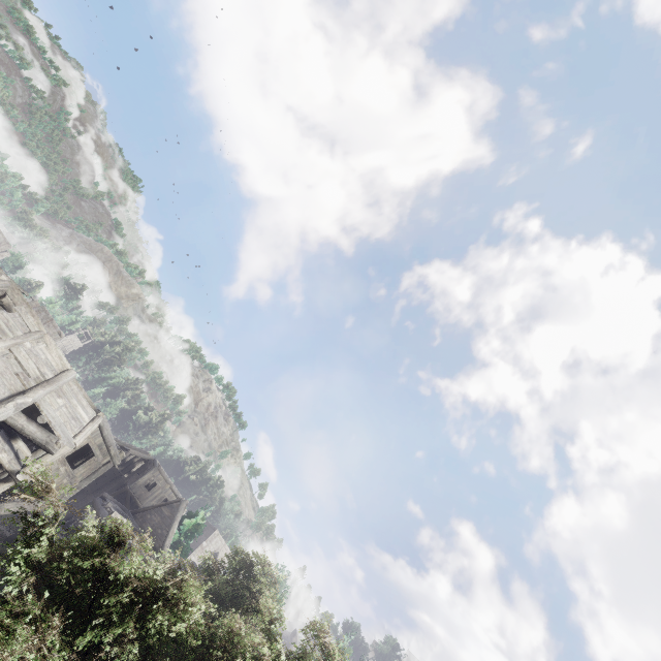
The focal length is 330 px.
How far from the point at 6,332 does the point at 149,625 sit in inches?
476

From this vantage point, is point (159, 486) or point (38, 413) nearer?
point (38, 413)

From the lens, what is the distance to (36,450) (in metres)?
14.3

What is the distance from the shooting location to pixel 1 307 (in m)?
16.9

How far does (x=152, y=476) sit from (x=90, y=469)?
19.5 metres

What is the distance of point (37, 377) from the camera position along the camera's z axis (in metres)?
13.3

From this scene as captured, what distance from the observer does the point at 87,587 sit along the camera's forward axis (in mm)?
7008

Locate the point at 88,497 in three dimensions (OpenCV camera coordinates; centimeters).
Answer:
(-2344, 1614, 3198)

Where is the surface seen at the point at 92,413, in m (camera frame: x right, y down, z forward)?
(-11.13, 3.89, 15.45)

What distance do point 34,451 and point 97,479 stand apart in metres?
28.6

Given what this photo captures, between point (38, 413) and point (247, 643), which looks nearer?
point (247, 643)

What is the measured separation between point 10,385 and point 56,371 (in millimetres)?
2807

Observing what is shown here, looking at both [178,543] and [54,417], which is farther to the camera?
[178,543]

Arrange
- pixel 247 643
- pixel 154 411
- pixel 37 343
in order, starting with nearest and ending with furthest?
pixel 247 643 < pixel 37 343 < pixel 154 411

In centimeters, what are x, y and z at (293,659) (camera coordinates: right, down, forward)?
(-101, 911, 915)

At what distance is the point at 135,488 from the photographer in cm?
3125

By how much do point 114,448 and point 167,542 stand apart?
8.51 m

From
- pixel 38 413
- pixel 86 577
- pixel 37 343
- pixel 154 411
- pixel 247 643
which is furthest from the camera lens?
pixel 154 411

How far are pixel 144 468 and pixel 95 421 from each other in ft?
72.8

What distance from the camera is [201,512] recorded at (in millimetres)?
37406

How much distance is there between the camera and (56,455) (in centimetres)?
1302

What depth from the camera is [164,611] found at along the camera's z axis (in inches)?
271

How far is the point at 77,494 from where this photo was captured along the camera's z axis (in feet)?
111
